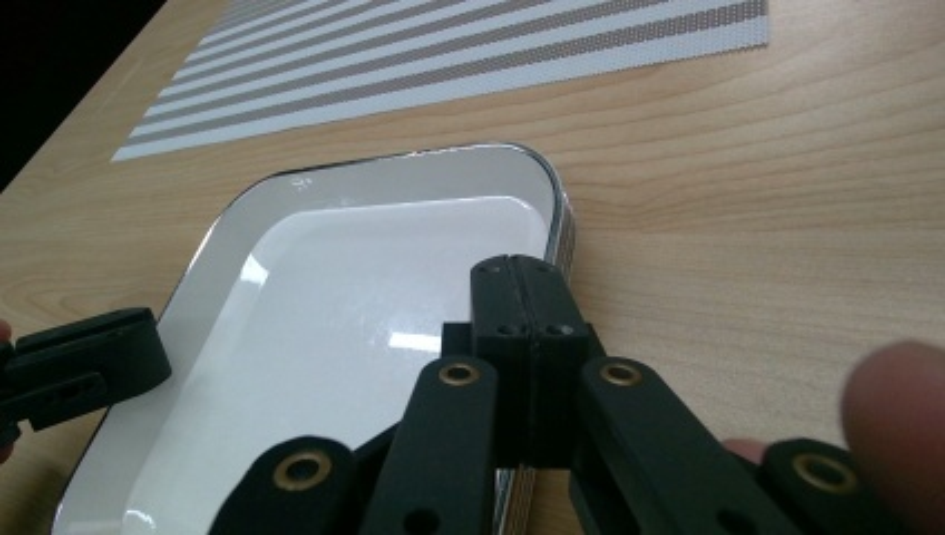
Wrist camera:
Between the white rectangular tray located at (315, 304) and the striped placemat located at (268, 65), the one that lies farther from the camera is the striped placemat.
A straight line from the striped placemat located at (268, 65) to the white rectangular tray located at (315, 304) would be 24 centimetres long.
